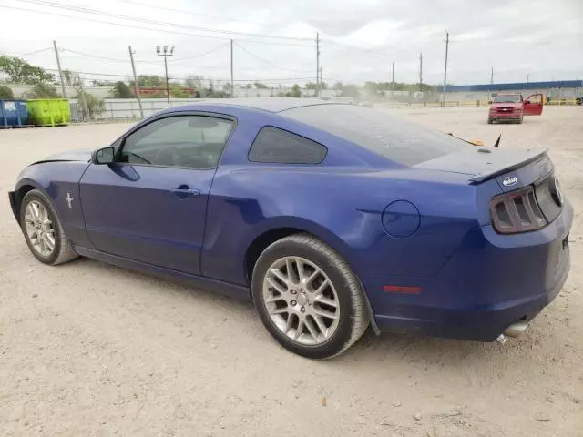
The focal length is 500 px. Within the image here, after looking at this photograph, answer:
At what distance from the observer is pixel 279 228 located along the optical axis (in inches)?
110

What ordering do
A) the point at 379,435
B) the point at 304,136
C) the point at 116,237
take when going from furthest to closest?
the point at 116,237, the point at 304,136, the point at 379,435

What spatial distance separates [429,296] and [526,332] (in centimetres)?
111

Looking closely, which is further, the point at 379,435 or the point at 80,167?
the point at 80,167

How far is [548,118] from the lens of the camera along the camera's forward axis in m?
29.2

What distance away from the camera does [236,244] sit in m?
3.01

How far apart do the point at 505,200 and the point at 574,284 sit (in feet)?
6.27

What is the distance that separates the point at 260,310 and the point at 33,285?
2.17m

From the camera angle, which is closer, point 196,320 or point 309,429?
point 309,429

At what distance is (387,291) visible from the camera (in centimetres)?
249

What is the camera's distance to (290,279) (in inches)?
111

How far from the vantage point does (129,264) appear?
377 cm

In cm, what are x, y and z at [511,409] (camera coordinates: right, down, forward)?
(106, 92, 239)

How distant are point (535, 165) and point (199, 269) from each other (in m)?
2.12

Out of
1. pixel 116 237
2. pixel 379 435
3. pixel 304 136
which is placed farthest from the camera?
pixel 116 237

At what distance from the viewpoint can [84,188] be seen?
392cm

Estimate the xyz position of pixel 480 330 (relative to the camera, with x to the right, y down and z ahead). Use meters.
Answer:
(0.91, 0.54, 2.39)

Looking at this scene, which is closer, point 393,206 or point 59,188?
point 393,206

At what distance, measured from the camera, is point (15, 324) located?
11.0 ft

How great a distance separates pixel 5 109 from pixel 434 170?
101ft

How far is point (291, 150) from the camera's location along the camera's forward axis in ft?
9.55

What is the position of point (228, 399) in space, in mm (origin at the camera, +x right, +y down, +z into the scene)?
(-323, 922, 2527)

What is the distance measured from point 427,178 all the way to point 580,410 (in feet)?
4.32
